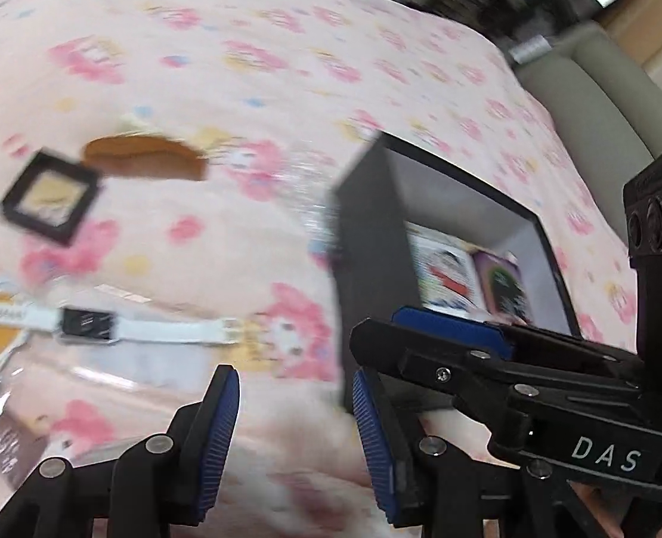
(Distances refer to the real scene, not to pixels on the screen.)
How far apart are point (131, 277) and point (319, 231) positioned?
183mm

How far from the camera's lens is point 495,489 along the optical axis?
2.62 inches

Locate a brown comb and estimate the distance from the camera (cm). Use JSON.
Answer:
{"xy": [142, 156], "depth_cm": 29.0}

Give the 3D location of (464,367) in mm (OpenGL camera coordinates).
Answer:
(42, -30, -107)

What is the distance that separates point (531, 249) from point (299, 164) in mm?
341

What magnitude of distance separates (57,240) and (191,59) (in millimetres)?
298

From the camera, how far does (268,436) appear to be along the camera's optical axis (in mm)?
240

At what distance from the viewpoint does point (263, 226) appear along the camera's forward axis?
32.7cm

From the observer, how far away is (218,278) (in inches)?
10.91

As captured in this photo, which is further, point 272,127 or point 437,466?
point 272,127

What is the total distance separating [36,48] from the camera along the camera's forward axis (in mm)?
234

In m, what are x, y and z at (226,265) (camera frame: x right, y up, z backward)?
(-0.083, 0.003, -0.286)

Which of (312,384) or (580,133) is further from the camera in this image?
(580,133)

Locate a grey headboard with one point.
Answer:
(593, 96)

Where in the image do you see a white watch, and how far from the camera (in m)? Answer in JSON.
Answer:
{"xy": [104, 323], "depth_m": 0.214}

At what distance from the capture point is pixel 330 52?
570mm

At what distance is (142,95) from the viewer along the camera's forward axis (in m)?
0.316

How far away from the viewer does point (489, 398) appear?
0.302ft

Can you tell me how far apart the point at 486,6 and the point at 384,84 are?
1.660 m

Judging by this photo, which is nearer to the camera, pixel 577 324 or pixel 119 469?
pixel 119 469

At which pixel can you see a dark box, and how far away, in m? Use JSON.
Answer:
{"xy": [366, 257], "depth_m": 0.308}
